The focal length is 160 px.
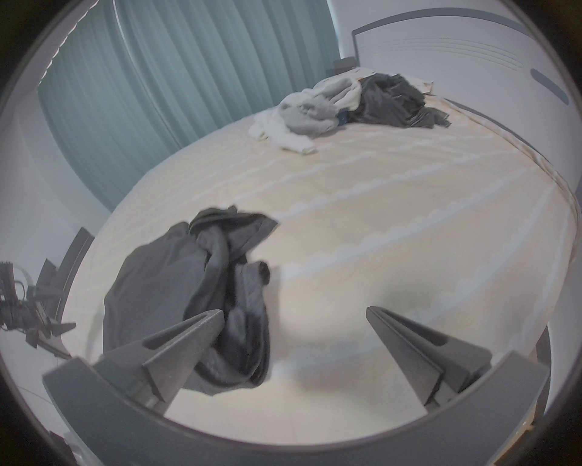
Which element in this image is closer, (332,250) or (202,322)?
(202,322)

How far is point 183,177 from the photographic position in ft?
1.478

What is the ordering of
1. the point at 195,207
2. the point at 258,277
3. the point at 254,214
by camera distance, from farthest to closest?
the point at 195,207
the point at 254,214
the point at 258,277

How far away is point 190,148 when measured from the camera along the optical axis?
0.850 metres

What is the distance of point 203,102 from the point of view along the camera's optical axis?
1.023 m

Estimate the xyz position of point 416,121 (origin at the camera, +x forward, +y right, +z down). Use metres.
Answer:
(0.252, 0.289, -0.259)

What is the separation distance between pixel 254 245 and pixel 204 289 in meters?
0.072

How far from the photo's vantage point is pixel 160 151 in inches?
47.74

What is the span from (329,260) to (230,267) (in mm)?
97

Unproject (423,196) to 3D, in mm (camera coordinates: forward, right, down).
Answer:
(152, 160, -44)

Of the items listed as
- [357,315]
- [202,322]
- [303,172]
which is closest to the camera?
[202,322]

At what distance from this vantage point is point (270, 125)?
0.344m

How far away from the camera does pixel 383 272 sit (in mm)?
120

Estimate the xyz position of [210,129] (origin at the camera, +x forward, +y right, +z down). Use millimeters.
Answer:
(1219, -755, -981)

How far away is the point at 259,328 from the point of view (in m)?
0.111

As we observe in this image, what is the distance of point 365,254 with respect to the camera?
13.5cm

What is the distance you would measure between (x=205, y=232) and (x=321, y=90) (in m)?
0.399

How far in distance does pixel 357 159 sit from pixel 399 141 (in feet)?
0.386

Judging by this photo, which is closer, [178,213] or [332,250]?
[332,250]

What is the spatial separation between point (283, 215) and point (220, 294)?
0.114 metres

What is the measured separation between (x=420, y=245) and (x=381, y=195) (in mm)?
77

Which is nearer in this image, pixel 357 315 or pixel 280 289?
pixel 357 315

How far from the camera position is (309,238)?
0.163 metres
